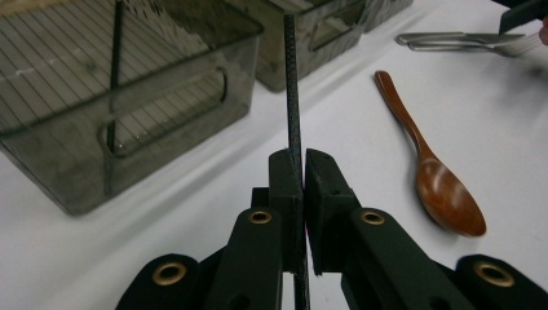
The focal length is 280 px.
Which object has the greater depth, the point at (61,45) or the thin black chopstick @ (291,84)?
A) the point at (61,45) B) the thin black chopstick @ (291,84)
A) the point at (61,45)

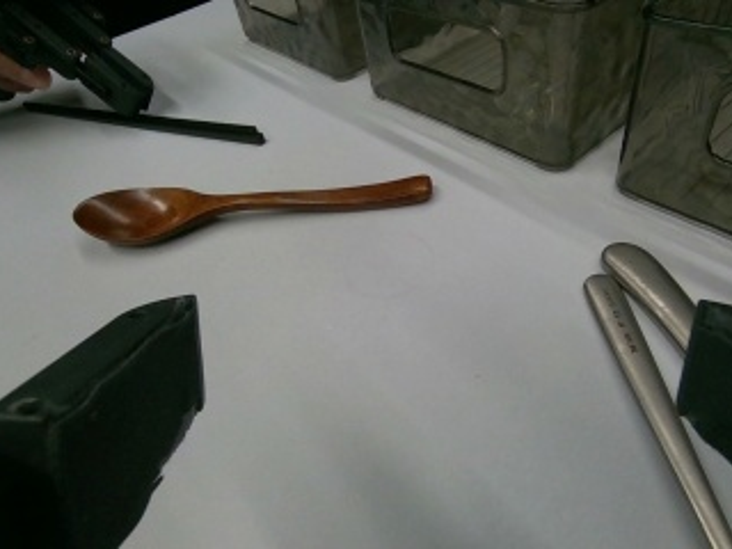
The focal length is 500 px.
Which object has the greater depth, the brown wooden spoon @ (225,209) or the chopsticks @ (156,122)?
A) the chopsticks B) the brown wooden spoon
A) the chopsticks

